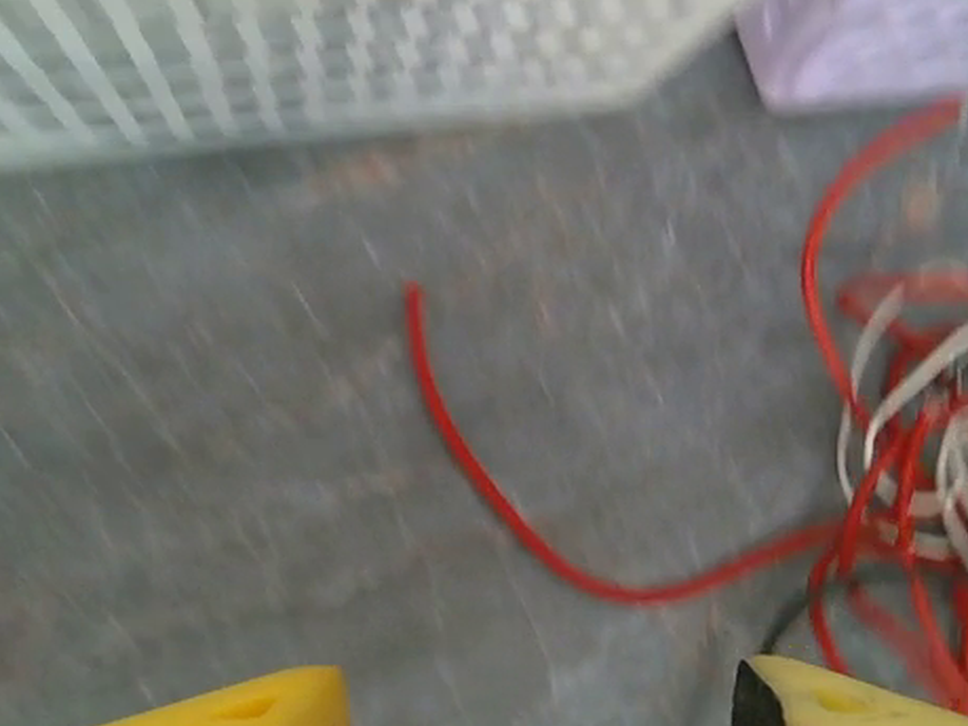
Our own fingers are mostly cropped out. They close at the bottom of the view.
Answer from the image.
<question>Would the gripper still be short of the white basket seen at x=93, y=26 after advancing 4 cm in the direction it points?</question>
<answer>yep</answer>
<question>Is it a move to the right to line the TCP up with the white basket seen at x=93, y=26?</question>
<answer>nope</answer>
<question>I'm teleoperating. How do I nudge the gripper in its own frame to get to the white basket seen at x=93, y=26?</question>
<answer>left by 7.7 cm; up by 6.8 cm; forward by 8.4 cm</answer>
